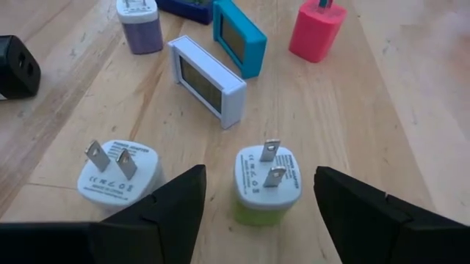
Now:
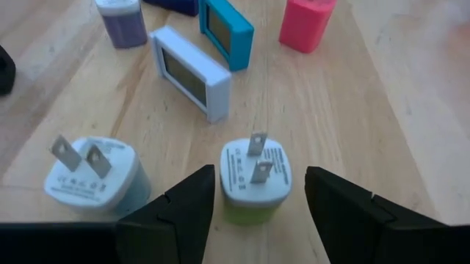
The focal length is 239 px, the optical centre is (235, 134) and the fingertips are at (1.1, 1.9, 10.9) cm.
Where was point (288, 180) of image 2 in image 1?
[299, 185]
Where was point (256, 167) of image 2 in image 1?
[270, 173]
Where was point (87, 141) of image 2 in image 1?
[114, 144]
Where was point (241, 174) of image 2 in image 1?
[255, 179]
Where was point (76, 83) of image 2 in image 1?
[96, 86]
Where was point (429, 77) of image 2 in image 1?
[434, 87]
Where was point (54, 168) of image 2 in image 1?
[85, 169]
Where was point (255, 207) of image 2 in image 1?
[267, 210]
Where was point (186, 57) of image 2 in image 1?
[202, 65]
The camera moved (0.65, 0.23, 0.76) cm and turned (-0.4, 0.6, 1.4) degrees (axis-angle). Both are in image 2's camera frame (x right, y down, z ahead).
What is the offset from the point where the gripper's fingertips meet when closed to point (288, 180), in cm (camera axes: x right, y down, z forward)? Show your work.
In image 1: (299, 185)
Lens distortion: small
Corrected for the turn = (299, 185) rotated by (0.4, -0.6, -1.4) degrees = (297, 182)
Parallax in x = 297 - 288 = 9 px, too small to triangulate
Estimated depth ≈ 9.8 cm
Right of the camera = (x - centre x) · depth / focal length = (288 - 235) · 9.8 / 239 = 2.2 cm
Down from the camera = (y - centre y) · depth / focal length = (180 - 134) · 9.8 / 239 = 1.9 cm
Offset = (right, down, depth) - fingertips = (2.2, 1.9, 9.8) - (1.1, 1.9, 10.9) = (1.1, 0.0, -1.1) cm
Between the fingers? yes
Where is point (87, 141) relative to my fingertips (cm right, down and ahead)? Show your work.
In image 1: (114, 144)
Lens distortion: small
Corrected for the turn = (114, 144) rotated by (0.4, -0.6, -1.4) degrees = (111, 145)
Parallax in x = 111 - 87 = 24 px
Pixels from centre = 111 - 235 = -124 px
Depth = (focal length · move right - pixels from centre · move ahead) / parallax = (239 · 0.65 - (-124) · 0.76) / 24 = (155.35 - (-94.24)) / 24 = 249.59 / 24 = 10.4 cm
Right of the camera = (x - centre x) · depth / focal length = (87 - 235) · 10.4 / 239 = -6.4 cm
Down from the camera = (y - centre y) · depth / focal length = (141 - 134) · 10.4 / 239 = 0.3 cm
Offset = (right, down, depth) - fingertips = (-6.4, 0.3, 10.4) - (1.1, 1.9, 10.9) = (-7.5, -1.6, -0.5) cm
Between the fingers? no
